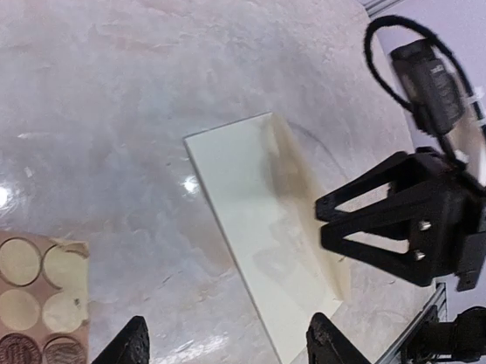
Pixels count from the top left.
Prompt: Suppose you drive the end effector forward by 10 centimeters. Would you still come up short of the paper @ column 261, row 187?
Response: yes

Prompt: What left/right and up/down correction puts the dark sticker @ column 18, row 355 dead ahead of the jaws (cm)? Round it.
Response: 12 left / 6 down

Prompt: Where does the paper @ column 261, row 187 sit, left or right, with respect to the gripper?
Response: right

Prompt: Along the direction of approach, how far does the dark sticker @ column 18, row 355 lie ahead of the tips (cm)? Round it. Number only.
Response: 1

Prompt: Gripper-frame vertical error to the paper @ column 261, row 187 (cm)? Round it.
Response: 4 down

